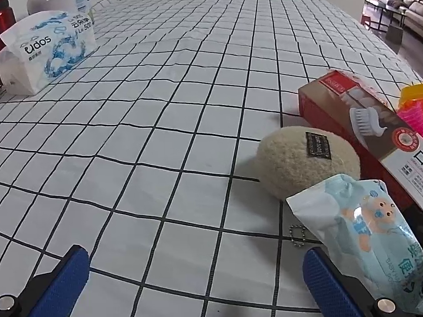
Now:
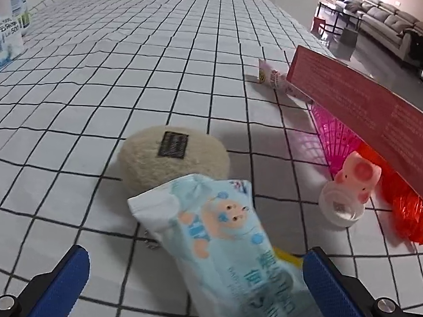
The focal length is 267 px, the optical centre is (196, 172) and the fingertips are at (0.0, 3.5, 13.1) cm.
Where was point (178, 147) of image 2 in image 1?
[323, 148]
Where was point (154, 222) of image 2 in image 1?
[318, 220]
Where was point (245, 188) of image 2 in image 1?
[383, 187]
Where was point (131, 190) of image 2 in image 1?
[276, 190]
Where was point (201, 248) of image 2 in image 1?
[364, 243]
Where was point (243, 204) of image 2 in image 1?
[390, 201]
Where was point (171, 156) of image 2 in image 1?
[319, 156]
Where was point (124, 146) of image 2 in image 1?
[268, 145]
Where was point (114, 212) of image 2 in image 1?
[255, 212]
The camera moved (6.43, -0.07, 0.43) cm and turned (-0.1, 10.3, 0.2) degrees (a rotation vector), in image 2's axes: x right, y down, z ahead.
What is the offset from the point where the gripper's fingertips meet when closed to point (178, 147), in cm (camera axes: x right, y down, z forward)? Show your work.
Match in image 1: (323, 148)
Lens distortion: too large to triangulate
Estimated depth ≈ 16.8 cm
Right of the camera = (x − centre x) × depth ÷ focal length = (178 − 196) × 16.8 ÷ 267 = -1.1 cm
Down from the camera = (y − centre y) × depth ÷ focal length = (147 − 172) × 16.8 ÷ 267 = -1.6 cm
Offset = (right, down, depth) − fingertips = (-1.1, -1.6, 16.8) − (0.0, 3.5, 13.1) = (-1.1, -5.1, 3.7) cm
Would closing now pinch that exact spot? no
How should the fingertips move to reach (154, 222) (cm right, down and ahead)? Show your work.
Match in image 1: (318, 220)
Lens distortion: too large to triangulate
Estimated depth ≈ 14.1 cm
Right of the camera = (x − centre x) × depth ÷ focal length = (154 − 196) × 14.1 ÷ 267 = -2.2 cm
Down from the camera = (y − centre y) × depth ÷ focal length = (222 − 172) × 14.1 ÷ 267 = 2.6 cm
Offset = (right, down, depth) − fingertips = (-2.2, 2.6, 14.1) − (0.0, 3.5, 13.1) = (-2.2, -0.9, 1.0) cm
Would closing now pinch that exact spot? maybe
